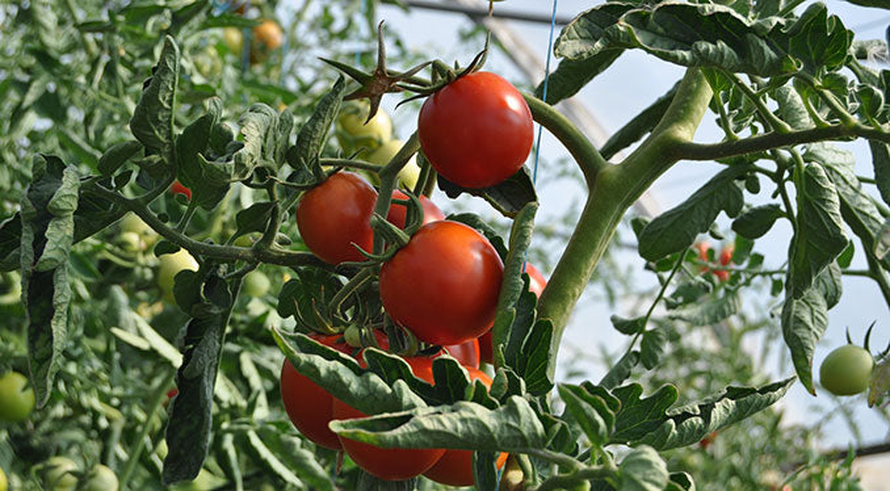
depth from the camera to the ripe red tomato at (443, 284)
74.0 centimeters or so.

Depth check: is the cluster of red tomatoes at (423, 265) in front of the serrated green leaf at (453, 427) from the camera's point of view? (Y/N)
N.

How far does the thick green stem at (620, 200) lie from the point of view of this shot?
Its depth is about 79.1 centimeters.

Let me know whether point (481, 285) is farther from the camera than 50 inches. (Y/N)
N.

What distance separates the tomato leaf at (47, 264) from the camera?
The depth is 68.4 centimeters.

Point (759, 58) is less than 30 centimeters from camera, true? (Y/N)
N.

